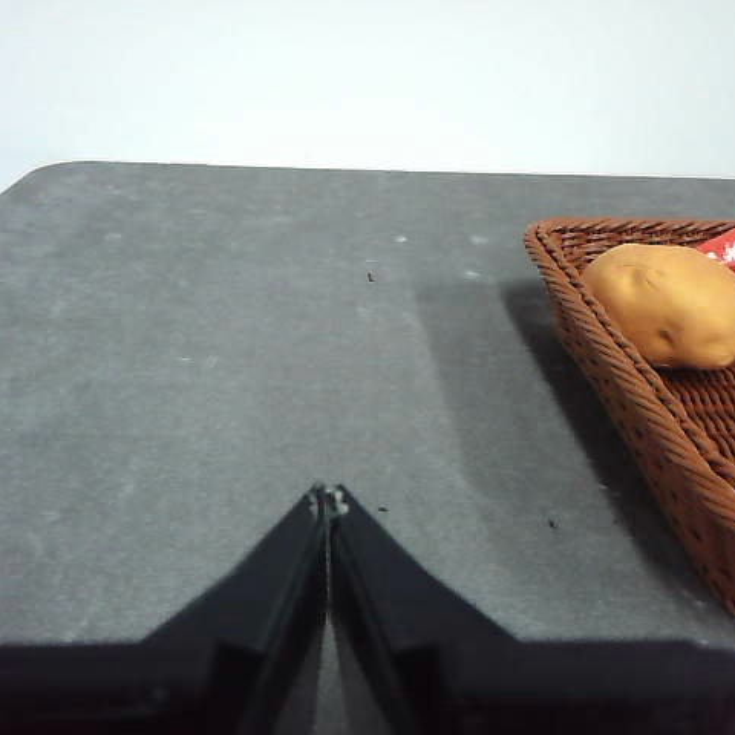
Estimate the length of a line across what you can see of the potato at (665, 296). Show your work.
Real span ≈ 6.4 cm
Edges: (663, 366), (668, 247)
Apparent span = √((668 − 663)² + (366 − 247)²) = 119 px
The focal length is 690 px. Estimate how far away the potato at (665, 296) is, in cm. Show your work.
Depth = focal length × real span / apparent span = 690 × 6.4 / 119 = 37.1 cm
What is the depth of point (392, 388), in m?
0.389
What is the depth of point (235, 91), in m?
0.700
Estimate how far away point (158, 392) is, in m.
0.378
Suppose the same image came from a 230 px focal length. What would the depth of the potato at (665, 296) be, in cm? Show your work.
Depth = focal length × real span / apparent span = 230 × 6.4 / 119 = 12.4 cm
